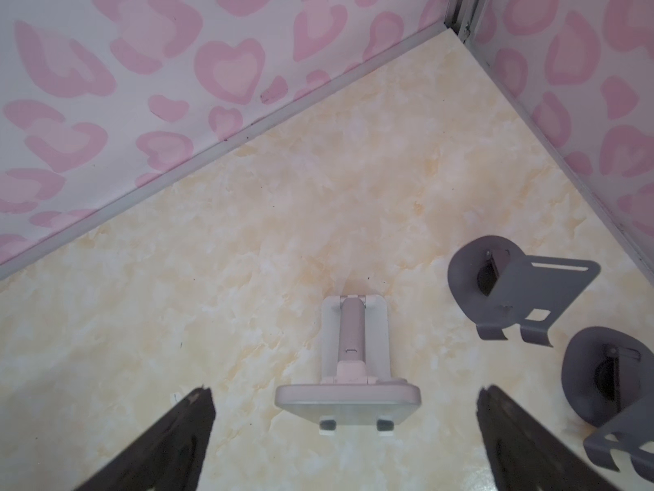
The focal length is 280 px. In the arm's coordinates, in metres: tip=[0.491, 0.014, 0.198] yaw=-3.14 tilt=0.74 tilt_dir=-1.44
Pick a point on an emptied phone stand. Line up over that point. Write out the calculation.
Emptied phone stand: at (357, 394)
Spot straight below the gripper: (348, 384)
Error right in the picture ≈ 0.004 m
Error up in the picture ≈ -0.004 m
Picture right, in the arm's axes = (cos(yaw), sin(yaw)) = (cos(-3.14), sin(-3.14)) = (-1.000, -0.002)
Picture up, in the arm's axes = (-sin(yaw), cos(yaw)) = (0.002, -1.000)
Move = error right · picture right + error up · picture up = 0.004 · (-1.000, -0.002) + (-0.004) · (0.002, -1.000) = (-0.004, 0.004) m
Target = tip + move = (0.491, 0.014) + (-0.004, 0.004) = (0.487, 0.018) m
Distance to move = √((-0.004)² + 0.004²) = 0.006 m
Already lined up (within 0.02 m)? 0.006 < 0.02, so yes
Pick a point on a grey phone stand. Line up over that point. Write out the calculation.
Grey phone stand: at (649, 420)
Spot straight below the gripper: (348, 384)
Error right in the picture ≈ 0.212 m
Error up in the picture ≈ -0.041 m
Picture right, in the arm's axes = (cos(yaw), sin(yaw)) = (cos(-3.14), sin(-3.14)) = (-1.000, -0.002)
Picture up, in the arm's axes = (-sin(yaw), cos(yaw)) = (0.002, -1.000)
Move = error right · picture right + error up · picture up = 0.212 · (-1.000, -0.002) + (-0.041) · (0.002, -1.000) = (-0.212, 0.041) m
Target = tip + move = (0.491, 0.014) + (-0.212, 0.041) = (0.279, 0.055) m
Distance to move = √((-0.212)² + 0.041²) = 0.216 m
Already lined up (within 0.02 m)? 0.216 ≥ 0.02, so no
